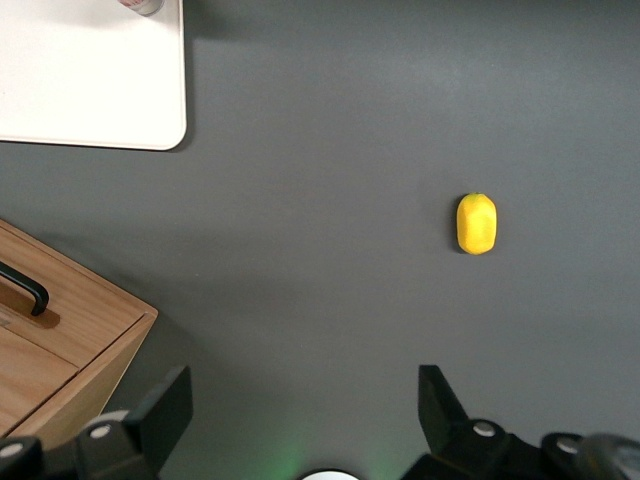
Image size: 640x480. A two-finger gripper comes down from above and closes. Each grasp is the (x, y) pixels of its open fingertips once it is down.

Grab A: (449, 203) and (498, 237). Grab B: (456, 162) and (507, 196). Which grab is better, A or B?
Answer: A

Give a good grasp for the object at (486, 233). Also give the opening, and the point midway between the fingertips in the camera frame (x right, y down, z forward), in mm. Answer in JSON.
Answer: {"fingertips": [[442, 223], [502, 222]], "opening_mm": 81, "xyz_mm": [198, -23, 516]}

